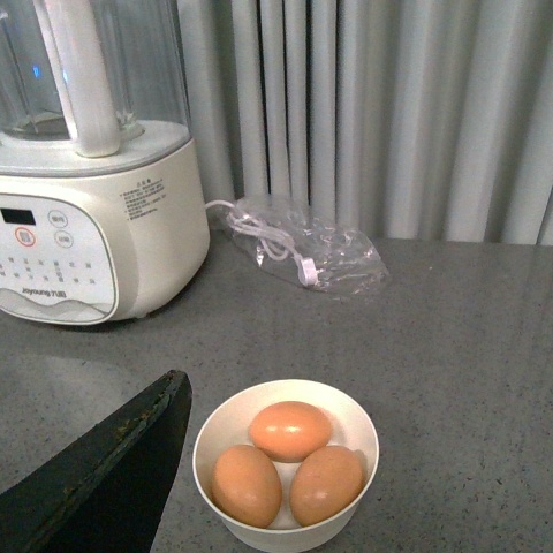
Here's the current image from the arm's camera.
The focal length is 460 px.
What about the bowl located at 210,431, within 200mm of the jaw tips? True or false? false
